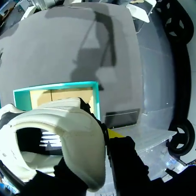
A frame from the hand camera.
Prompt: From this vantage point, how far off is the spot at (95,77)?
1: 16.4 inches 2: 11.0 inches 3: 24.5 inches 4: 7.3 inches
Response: 1

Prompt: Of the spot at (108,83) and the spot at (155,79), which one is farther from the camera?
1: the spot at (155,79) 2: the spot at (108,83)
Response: 1

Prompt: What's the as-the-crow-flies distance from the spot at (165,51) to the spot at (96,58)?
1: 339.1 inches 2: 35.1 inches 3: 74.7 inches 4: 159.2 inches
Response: 3

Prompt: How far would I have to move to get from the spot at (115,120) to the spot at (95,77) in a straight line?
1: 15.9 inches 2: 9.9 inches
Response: 2

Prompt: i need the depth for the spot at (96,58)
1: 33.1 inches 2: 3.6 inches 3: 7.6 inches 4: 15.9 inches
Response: 4

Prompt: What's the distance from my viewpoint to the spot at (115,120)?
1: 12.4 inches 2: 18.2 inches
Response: 2

